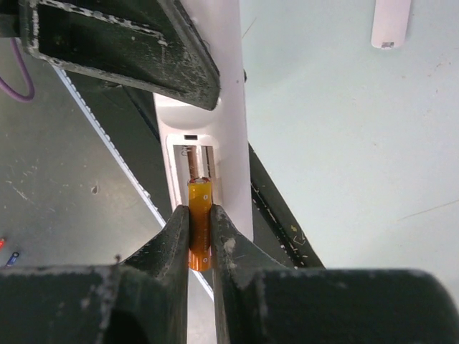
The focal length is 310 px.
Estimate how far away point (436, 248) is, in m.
0.323
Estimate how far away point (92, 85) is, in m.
0.380
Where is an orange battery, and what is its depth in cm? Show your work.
Pixel: (200, 184)
Endpoints: (199, 178), (200, 270)
Apparent size = √((200 - 199)² + (270 - 178)²) = 92 px
Physical size ≈ 4.0 cm
Distance from the camera = focal length × physical size / apparent size = 310 × 4.0 / 92 = 13.5 cm
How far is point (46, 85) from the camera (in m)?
0.401
